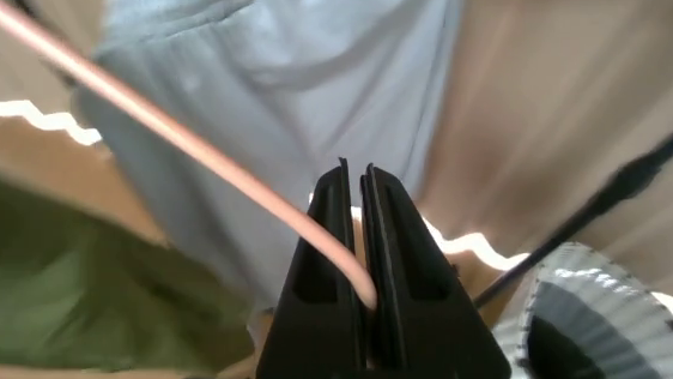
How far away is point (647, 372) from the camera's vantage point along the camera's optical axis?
2.437ft

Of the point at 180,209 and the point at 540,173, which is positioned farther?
the point at 540,173

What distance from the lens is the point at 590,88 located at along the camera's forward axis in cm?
66.1

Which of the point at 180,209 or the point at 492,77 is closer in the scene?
the point at 180,209

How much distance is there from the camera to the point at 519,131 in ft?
2.624

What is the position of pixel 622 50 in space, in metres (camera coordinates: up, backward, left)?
(0.210, -0.599, -0.435)

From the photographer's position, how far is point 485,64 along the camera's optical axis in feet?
2.286

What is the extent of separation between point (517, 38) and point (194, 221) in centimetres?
57.5

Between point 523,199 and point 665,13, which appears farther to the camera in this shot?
point 523,199

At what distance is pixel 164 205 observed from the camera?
46.7 cm

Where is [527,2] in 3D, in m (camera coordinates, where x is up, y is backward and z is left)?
(0.276, -0.583, -0.283)

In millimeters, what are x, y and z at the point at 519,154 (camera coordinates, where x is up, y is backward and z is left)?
(76, -855, -398)

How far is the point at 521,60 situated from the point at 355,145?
0.335 metres

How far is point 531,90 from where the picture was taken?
2.328 ft

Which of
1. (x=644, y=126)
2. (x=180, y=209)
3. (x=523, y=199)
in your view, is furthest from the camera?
(x=523, y=199)

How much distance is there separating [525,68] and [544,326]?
1.841ft

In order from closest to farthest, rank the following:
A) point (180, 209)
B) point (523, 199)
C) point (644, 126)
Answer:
point (180, 209)
point (644, 126)
point (523, 199)

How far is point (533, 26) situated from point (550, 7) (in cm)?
3.6

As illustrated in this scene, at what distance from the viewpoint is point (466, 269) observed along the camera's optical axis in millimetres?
1200

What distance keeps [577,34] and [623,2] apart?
6.4 cm

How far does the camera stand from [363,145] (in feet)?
1.954

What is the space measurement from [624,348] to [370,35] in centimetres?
80.5

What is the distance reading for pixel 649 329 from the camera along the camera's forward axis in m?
0.718
